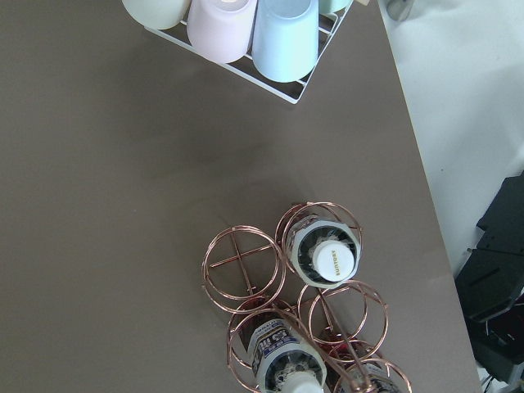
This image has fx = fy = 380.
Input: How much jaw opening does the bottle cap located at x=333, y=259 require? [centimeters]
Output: 3.2 centimeters.
